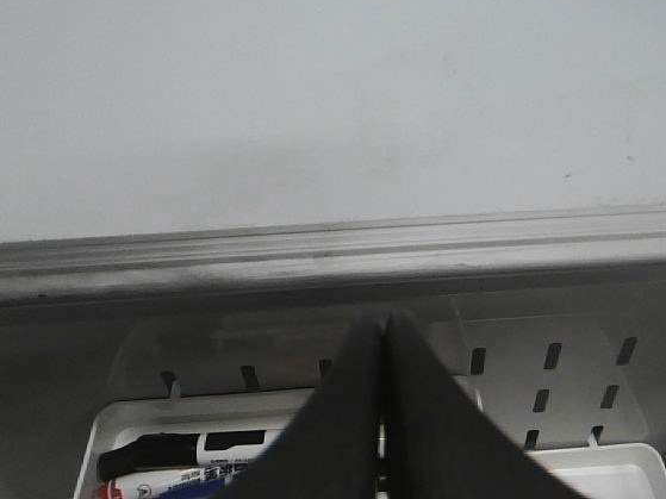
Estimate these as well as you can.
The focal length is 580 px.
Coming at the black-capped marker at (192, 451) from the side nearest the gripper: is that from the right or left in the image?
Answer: Right
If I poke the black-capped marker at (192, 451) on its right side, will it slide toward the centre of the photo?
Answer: No
